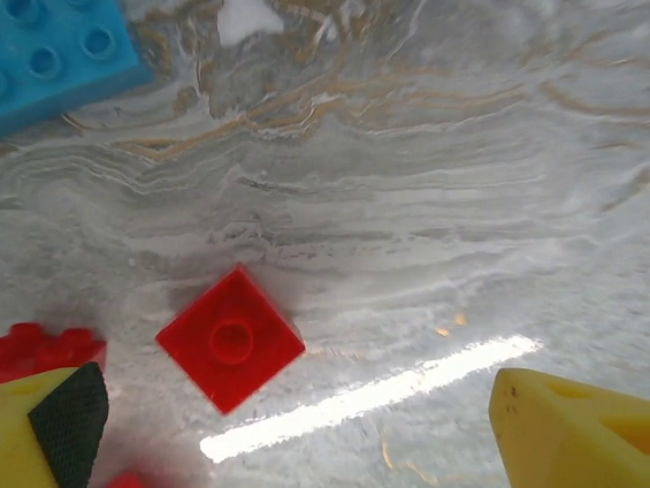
Operator: Would a rightward swipe starting at the single-stud red brick located at (x=230, y=338), as seen by the camera, head toward the eight-stud blue brick located at (x=17, y=51)?
[1] yes
[2] no
Robot: [2] no
Operator: To drag a selection box from the center of the eight-stud blue brick located at (x=17, y=51) to the center of the single-stud red brick located at (x=230, y=338) in top-origin pixel coordinates, would the y displacement be negative or positive?
[1] positive
[2] negative
Robot: [1] positive
Operator: In a per-half count of items, which half's total, right or left, does the eight-stud blue brick located at (x=17, y=51) add to?
[1] left
[2] right
Robot: [1] left
